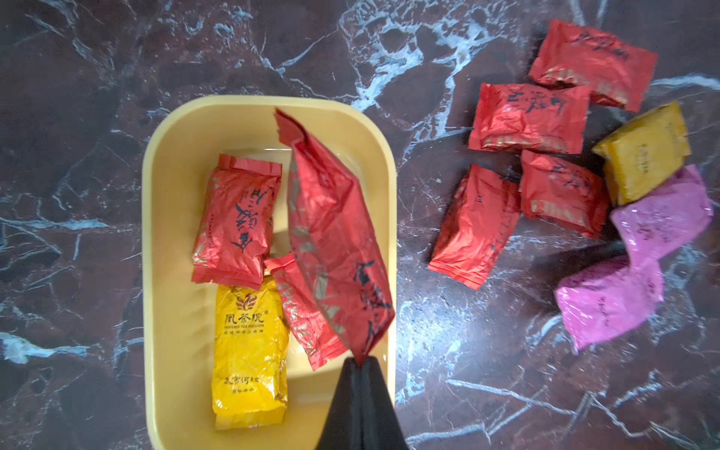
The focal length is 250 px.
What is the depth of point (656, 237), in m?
0.222
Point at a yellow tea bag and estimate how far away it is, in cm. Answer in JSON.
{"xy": [251, 330], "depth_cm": 19.6}
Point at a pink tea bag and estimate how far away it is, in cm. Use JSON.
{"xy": [608, 297], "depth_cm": 22.0}
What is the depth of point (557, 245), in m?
0.257
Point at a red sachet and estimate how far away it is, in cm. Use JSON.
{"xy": [483, 213], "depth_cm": 22.3}
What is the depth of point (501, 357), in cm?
25.4
